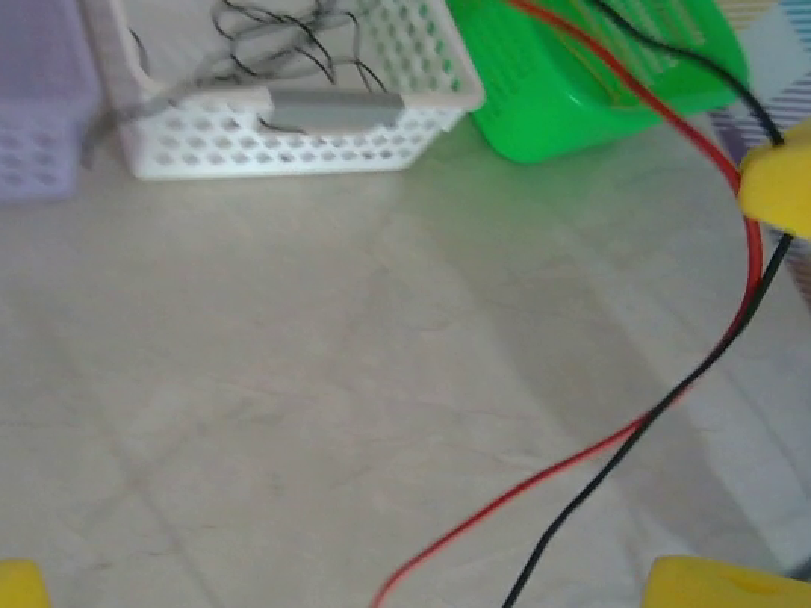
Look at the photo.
To get the green basket @ (557, 102) more centred, should the arm rotate the camera a bit right?
Answer:
yes
If the camera pans left, will the white basket @ (215, 135) drift toward the middle of the frame?
Answer:
yes
